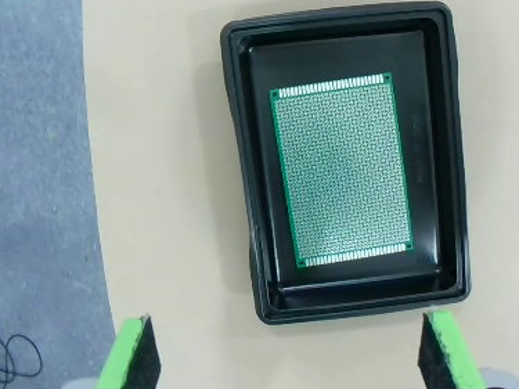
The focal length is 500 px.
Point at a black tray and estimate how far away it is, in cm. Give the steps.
Location: (403, 39)
Edges: (333, 8), (368, 313)
Span in pixels = √((368 - 333)² + (313 - 8)²) = 307 px
Physical span ≈ 19.2 cm
Depth = focal length × physical span / span in pixels = 500 × 19.2 / 307 = 31.3 cm
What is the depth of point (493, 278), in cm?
33.5
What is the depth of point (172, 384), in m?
0.349
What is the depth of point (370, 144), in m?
0.320
